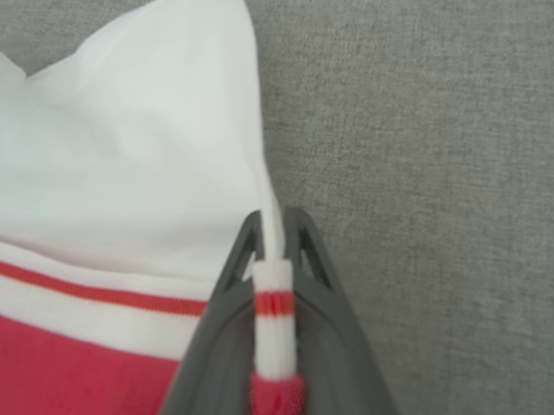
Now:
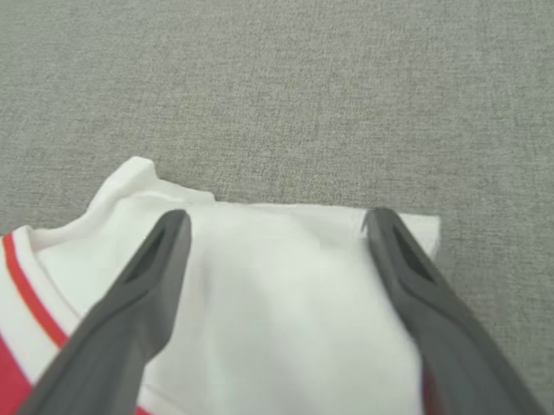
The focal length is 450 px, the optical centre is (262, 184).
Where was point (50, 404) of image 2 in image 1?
on the gripper
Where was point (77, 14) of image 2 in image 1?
out of view
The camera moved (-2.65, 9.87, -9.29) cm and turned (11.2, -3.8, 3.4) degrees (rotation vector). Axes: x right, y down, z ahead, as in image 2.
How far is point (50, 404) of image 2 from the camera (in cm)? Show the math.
In image 1: it moves with the camera, so can't triangulate
Depth by eye ≈ 5.9 cm
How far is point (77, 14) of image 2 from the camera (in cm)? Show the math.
In image 1: out of view, so can't triangulate
Depth by eye ≈ 26.9 cm
